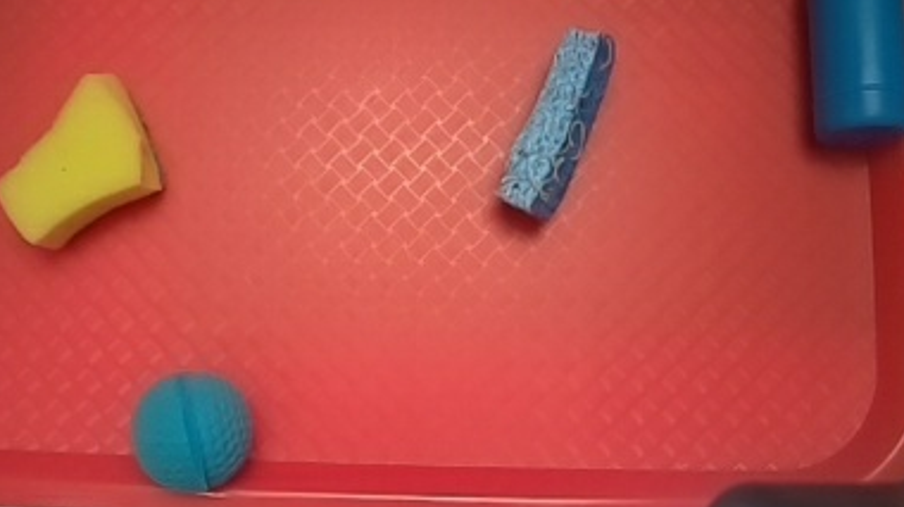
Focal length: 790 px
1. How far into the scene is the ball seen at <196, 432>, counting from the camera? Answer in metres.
0.253 m
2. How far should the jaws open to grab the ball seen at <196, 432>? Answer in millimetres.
39 mm
